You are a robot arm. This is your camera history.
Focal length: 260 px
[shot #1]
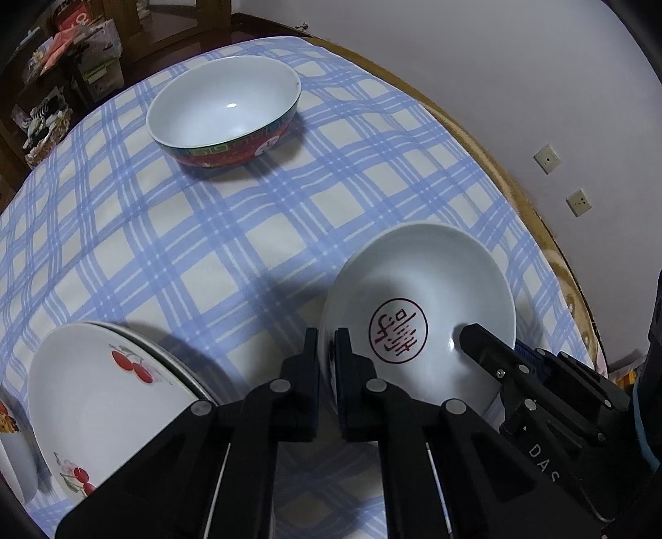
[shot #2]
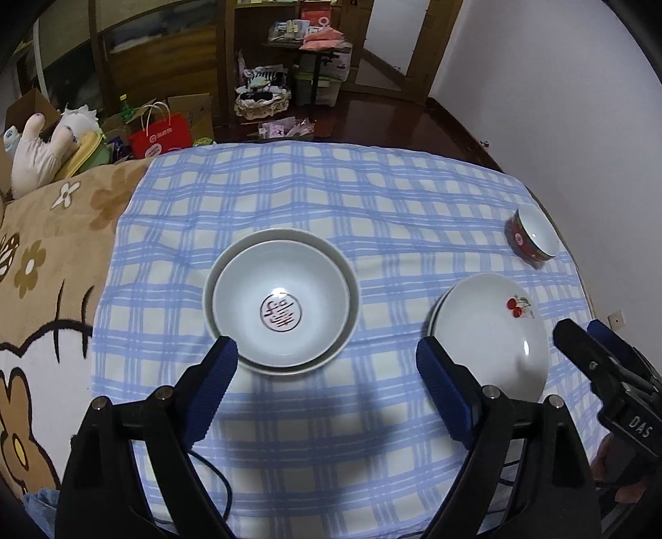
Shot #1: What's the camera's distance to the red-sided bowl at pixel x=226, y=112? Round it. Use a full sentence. Along the camera's viewing axis, the red-sided bowl at pixel x=226, y=112 is 7 in out.
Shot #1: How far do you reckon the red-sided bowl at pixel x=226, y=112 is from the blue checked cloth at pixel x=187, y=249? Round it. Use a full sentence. The vector from the red-sided bowl at pixel x=226, y=112 to the blue checked cloth at pixel x=187, y=249 has a length of 5 in.
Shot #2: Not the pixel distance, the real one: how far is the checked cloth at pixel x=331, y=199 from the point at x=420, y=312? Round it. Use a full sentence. The distance separating the checked cloth at pixel x=331, y=199 and the point at x=420, y=312 is roughly 7 in.
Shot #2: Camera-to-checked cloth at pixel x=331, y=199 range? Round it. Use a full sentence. Looking through the camera, the checked cloth at pixel x=331, y=199 is about 13 in away.
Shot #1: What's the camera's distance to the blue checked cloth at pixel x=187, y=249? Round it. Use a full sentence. Relative to the camera, the blue checked cloth at pixel x=187, y=249 sits at a depth of 6 in.
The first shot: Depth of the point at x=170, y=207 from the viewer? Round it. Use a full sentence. The scene depth at the point at x=170, y=207 is 6 in.
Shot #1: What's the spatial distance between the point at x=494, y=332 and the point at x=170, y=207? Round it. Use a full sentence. The straight-line distance between the point at x=494, y=332 and the point at x=170, y=207 is 9 in.
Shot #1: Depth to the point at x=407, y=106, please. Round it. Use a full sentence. The point at x=407, y=106 lies at roughly 9 in from the camera.
